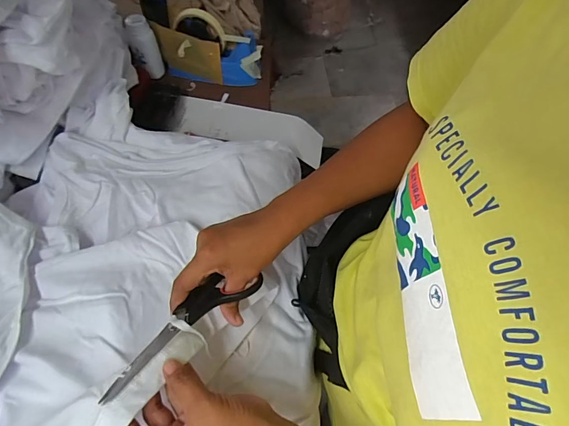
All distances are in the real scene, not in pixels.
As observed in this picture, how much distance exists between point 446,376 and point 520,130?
131 mm

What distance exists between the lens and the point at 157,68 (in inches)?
25.78

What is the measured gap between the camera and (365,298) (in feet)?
1.067

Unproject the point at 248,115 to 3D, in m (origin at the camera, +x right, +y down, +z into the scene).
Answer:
(-0.062, -0.166, 0.636)

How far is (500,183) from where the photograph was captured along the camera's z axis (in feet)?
0.633

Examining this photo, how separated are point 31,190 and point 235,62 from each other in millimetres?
369

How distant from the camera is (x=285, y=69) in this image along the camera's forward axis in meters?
1.843

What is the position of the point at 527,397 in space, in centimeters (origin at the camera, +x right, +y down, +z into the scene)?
(10.3, 7.8, 15.4)

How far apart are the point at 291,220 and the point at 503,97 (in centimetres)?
20.3

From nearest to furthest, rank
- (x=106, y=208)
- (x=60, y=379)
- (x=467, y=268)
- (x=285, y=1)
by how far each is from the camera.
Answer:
(x=467, y=268)
(x=60, y=379)
(x=106, y=208)
(x=285, y=1)

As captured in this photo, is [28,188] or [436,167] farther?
[28,188]

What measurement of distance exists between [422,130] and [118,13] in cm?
55.3

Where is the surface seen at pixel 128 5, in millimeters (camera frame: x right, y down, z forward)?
(-281, -373, 678)

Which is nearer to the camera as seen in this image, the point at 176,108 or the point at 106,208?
the point at 106,208

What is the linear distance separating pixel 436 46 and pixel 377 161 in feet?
0.364

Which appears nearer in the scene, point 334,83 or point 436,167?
point 436,167

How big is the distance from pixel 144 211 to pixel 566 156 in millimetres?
434

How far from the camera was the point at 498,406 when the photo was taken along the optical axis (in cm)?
16.0

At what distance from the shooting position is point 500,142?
0.200 meters

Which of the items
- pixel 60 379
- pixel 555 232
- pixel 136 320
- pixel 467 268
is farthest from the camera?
pixel 136 320

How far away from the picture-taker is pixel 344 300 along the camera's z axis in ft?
1.166

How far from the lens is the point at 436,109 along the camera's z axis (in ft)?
1.114

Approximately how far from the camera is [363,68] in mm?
1820
